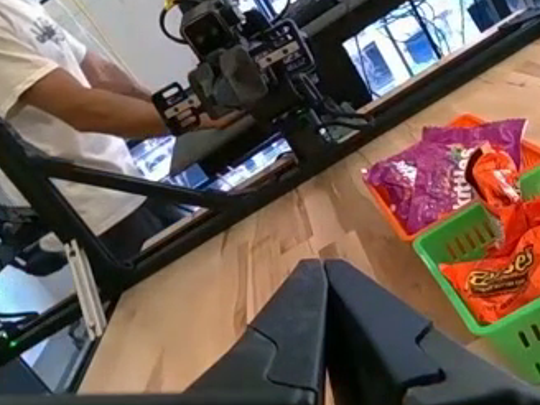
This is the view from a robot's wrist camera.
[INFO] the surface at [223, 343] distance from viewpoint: 512 mm
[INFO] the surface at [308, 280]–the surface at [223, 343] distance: 437 mm
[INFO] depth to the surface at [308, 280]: 94 mm
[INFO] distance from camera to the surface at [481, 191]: 318 mm
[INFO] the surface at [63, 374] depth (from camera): 673 mm
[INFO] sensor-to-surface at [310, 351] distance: 68 mm
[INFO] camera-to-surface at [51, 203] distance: 765 mm
